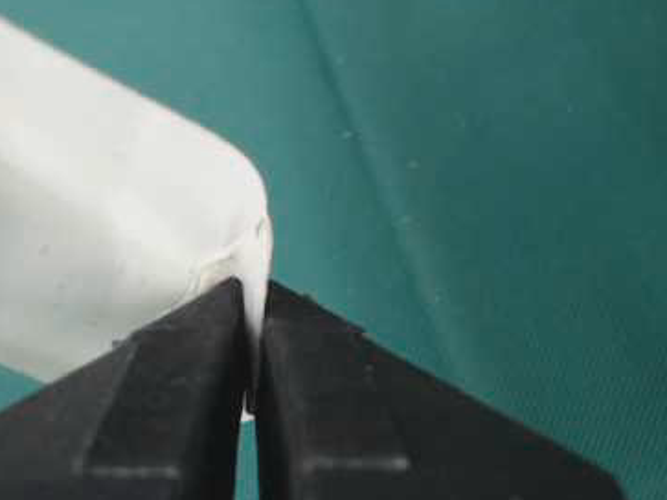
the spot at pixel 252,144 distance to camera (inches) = 12.6
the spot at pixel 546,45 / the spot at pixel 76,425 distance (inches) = 10.6
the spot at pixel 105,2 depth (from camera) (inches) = 14.2
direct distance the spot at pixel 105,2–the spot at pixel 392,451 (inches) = 11.5
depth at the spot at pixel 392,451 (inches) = 3.5
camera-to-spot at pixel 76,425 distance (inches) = 3.6
